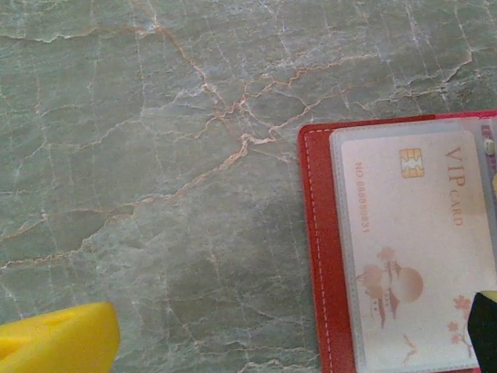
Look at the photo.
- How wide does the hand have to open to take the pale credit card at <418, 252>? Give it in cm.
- 5.7 cm
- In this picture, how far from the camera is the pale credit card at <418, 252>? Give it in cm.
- 13.7 cm
